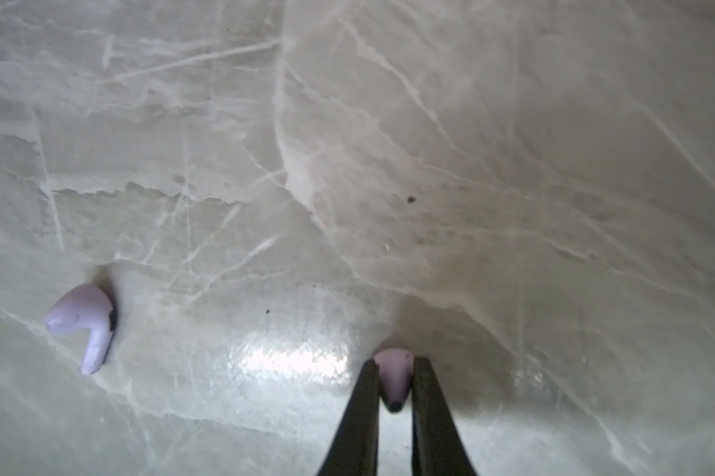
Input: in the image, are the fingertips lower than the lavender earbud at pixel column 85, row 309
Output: yes
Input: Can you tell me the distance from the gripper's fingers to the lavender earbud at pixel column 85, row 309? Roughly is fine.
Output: about 11 cm
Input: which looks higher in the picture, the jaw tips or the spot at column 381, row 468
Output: the jaw tips
